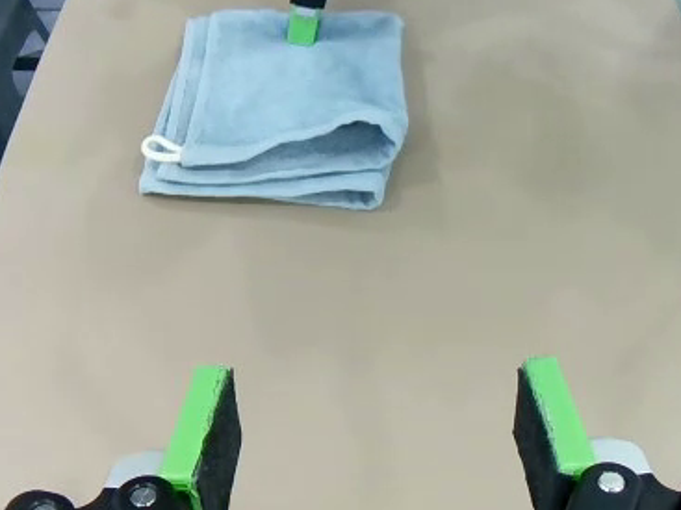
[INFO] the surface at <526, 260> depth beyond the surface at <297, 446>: 6.1 centimeters
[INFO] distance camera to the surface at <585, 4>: 57.5 centimeters
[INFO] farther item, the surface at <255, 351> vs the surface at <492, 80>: the surface at <492, 80>
